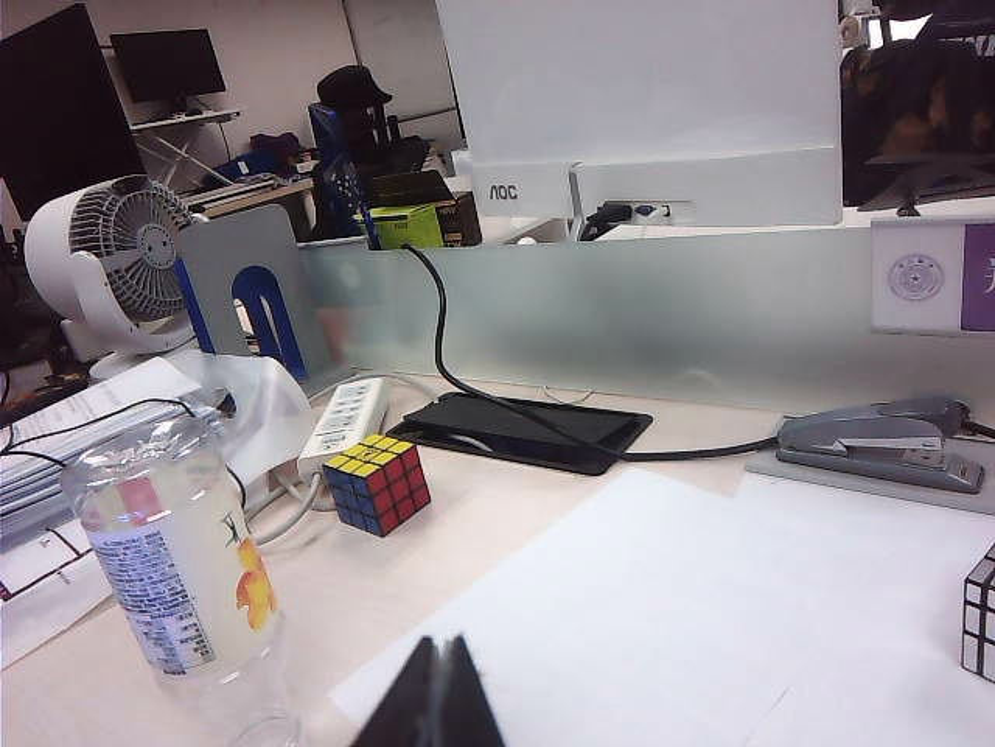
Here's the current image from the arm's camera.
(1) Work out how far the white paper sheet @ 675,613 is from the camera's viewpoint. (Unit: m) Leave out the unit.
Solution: 0.438
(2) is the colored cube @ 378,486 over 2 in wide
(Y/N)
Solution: Y
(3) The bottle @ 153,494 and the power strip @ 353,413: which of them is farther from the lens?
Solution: power strip
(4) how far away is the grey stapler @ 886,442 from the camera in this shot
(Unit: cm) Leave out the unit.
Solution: 50.8
